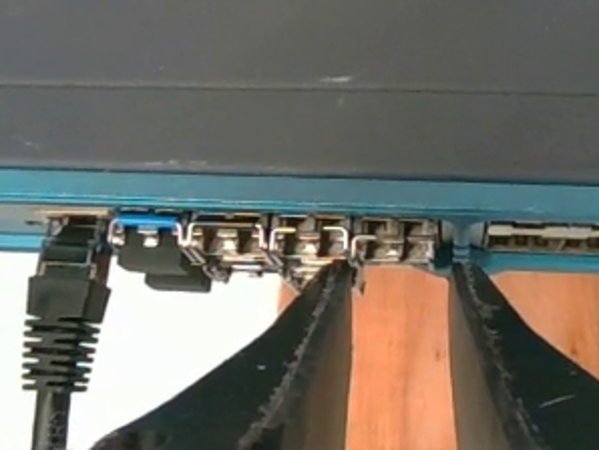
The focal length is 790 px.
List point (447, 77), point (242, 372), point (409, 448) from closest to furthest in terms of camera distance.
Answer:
point (242, 372) < point (447, 77) < point (409, 448)

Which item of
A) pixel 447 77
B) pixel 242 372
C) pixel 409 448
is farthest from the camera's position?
pixel 409 448

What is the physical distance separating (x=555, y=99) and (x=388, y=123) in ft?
0.09

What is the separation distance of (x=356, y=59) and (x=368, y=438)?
0.987ft

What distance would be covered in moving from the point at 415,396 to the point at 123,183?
0.983ft

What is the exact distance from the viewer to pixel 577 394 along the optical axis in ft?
0.27

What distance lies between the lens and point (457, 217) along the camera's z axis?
13.0cm

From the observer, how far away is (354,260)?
0.14 meters

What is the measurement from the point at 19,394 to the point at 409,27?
0.39 metres

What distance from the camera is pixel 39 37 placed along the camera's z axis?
156 mm

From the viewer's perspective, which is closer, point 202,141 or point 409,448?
point 202,141

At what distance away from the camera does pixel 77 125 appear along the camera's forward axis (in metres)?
0.15

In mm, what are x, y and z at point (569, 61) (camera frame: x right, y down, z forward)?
(47, -28, 133)

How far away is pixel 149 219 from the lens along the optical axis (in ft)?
0.47

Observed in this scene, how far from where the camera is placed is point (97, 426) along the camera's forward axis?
44.8cm

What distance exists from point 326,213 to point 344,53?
0.096 ft

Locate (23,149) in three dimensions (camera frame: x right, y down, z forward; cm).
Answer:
(-4.8, -1.3, 14.5)

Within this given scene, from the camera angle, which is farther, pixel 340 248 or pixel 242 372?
pixel 340 248

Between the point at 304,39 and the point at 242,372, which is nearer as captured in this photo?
the point at 242,372

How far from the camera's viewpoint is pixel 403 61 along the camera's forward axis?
5.48 inches

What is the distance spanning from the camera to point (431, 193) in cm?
13.0

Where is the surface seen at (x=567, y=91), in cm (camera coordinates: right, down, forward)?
(4.6, -2.3, 13.1)
